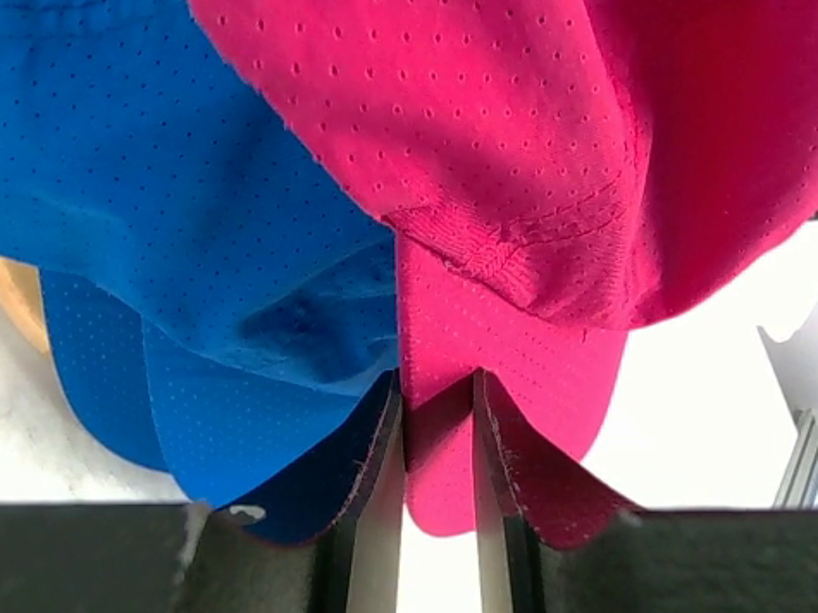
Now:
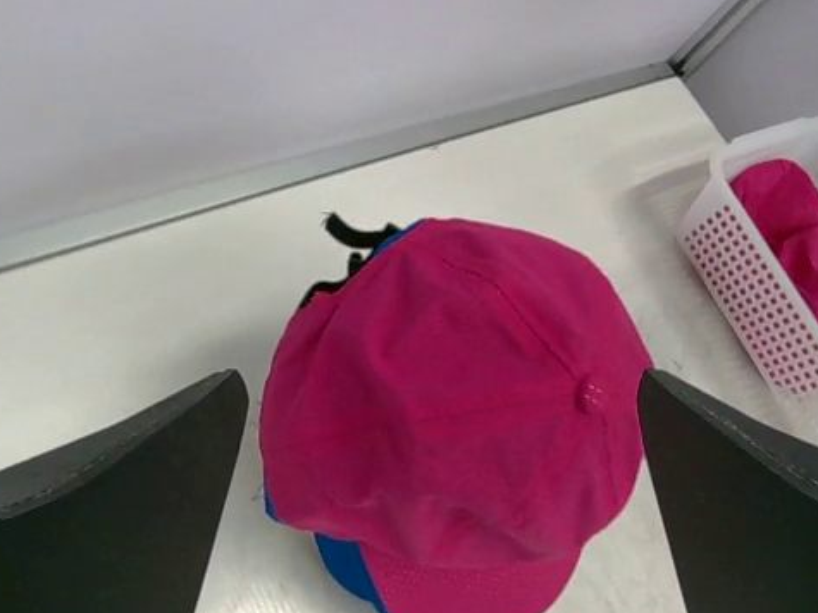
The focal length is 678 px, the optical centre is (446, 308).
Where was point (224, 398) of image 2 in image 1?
on the gripper
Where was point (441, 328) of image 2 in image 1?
out of view
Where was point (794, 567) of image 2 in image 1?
on the gripper
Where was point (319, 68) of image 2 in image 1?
out of view
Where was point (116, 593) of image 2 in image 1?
on the gripper
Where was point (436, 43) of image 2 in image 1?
out of view
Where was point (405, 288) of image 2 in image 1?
out of view
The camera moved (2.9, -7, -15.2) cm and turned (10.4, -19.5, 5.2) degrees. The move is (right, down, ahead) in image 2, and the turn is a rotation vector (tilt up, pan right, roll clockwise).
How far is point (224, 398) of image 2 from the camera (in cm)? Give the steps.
Same point in image 1: it moves with the camera, so can't triangulate
Depth by eye ≈ 13.8 cm
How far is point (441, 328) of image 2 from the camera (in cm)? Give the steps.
Same point in image 1: out of view, so can't triangulate
Depth by eye ≈ 27.0 cm
